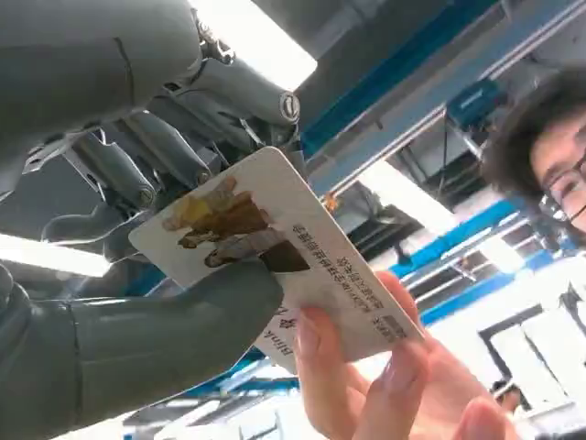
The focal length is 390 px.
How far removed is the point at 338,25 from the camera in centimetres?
212.6

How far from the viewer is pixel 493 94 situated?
6.346 ft

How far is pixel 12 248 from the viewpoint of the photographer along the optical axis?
6.977 feet

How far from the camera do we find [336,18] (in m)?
2.096

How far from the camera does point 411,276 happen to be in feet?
13.989

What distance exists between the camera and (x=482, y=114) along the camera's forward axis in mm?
1985

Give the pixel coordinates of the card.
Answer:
(279, 247)
